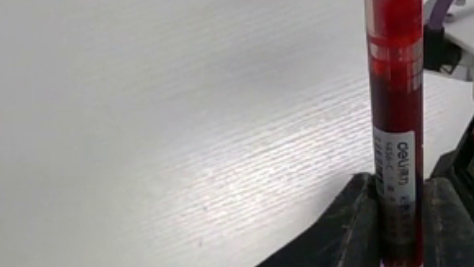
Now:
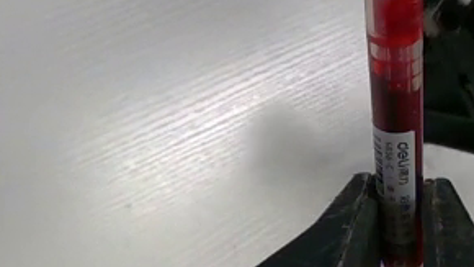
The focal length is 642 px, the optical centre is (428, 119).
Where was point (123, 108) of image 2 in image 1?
[204, 121]
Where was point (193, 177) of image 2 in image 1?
[260, 186]
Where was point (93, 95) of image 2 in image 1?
[180, 108]
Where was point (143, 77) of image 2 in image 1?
[223, 95]
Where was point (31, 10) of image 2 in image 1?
[135, 32]
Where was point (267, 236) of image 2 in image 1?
hidden
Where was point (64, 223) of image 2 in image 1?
[146, 217]
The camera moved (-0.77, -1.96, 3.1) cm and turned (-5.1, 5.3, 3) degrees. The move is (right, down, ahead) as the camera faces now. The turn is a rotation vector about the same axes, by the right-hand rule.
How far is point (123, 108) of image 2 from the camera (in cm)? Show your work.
Match in image 1: (204, 121)
Lens distortion: small
Without the rotation = (204, 121) rotated by (5.1, -5.3, -3) degrees = (133, 77)
Shift in y = 77 - 108 = -31 px
Pixels from centre = 77 - 119 = -42 px
Depth = (focal length * move down - pixels from centre * move ahead) / shift = (642 * (-1.96) - (-42) * 3.1) / (-31) = (-1258.32 - (-130.2)) / (-31) = -1128.12 / (-31) = 36.4 cm
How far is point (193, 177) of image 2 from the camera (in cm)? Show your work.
Match in image 1: (260, 186)
Lens distortion: small
Without the rotation = (260, 186) rotated by (5.1, -5.3, -3) degrees = (198, 140)
Shift in y = 140 - 177 = -37 px
Pixels from centre = 140 - 119 = 21 px
Depth = (focal length * move down - pixels from centre * move ahead) / shift = (642 * (-1.96) - 21 * 3.1) / (-37) = (-1258.32 - 65.1) / (-37) = -1323.42 / (-37) = 35.8 cm
